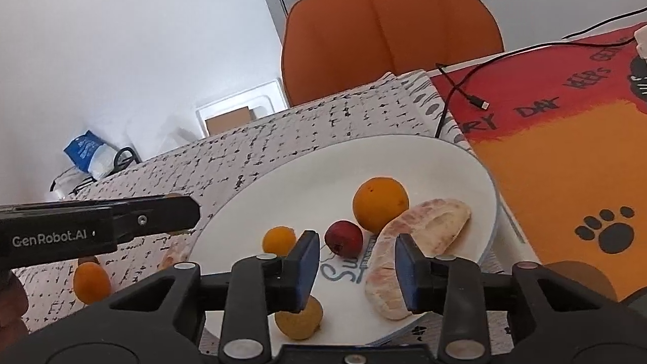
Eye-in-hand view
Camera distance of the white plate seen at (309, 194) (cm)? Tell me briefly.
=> Maybe 30.4 centimetres.
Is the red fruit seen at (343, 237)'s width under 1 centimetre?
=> no
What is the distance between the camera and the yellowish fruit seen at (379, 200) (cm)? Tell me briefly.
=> Maybe 24.0 centimetres.
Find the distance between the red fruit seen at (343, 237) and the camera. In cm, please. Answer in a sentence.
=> Its depth is about 23.5 centimetres.
